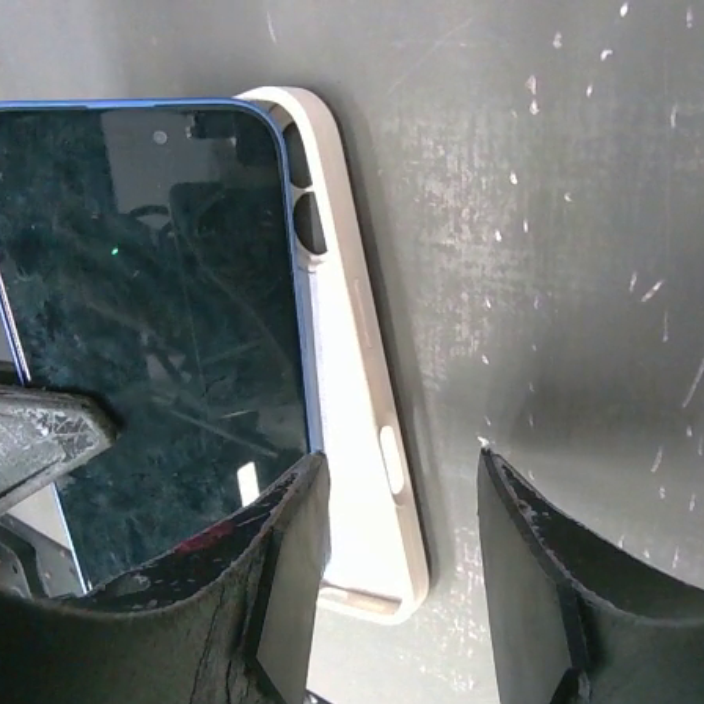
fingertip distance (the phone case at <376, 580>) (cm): 6
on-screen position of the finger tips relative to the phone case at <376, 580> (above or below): above
